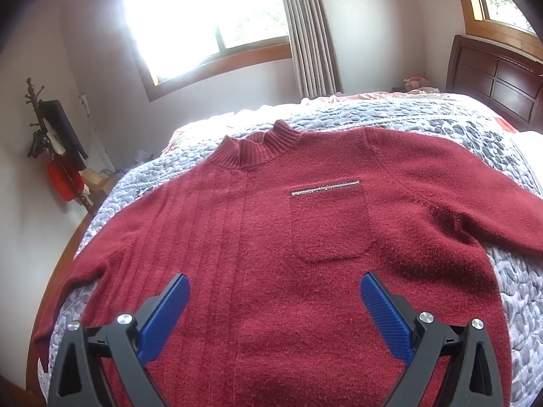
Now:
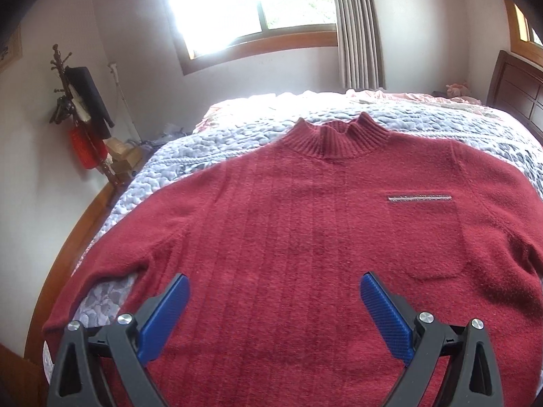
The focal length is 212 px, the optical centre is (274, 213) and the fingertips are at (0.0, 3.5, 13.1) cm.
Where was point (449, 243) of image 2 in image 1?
[351, 225]
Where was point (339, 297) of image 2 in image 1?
[234, 281]
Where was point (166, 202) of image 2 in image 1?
[122, 221]
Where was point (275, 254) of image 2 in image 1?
[193, 252]
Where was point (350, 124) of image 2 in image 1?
[266, 134]
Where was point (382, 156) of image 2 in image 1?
[291, 157]
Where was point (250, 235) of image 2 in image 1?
[177, 239]
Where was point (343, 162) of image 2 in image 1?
[256, 169]
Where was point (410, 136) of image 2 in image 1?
[322, 133]
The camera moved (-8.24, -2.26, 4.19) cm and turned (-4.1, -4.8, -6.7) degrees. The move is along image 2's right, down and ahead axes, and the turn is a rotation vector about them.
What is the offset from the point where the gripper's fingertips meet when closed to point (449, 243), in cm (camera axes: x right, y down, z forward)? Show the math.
In image 1: (351, 225)
Lens distortion: too large to triangulate
Depth by eye ≈ 15.9 cm
Right of the camera ≈ 17.7 cm
Down from the camera ≈ 3.1 cm
Offset = (right, down, depth) - fingertips = (17.7, 3.1, 15.9) - (0.0, 3.5, 13.1) = (17.7, -0.4, 2.8) cm
Is that point where the fingertips would close? no
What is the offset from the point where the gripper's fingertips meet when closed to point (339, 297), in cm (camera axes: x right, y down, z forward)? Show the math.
In image 1: (234, 281)
Lens distortion: too large to triangulate
Depth by eye ≈ 16.3 cm
Right of the camera ≈ 5.5 cm
Down from the camera ≈ 7.1 cm
Offset = (right, down, depth) - fingertips = (5.5, 7.1, 16.3) - (0.0, 3.5, 13.1) = (5.5, 3.6, 3.2) cm
Is that point where the fingertips would close? no
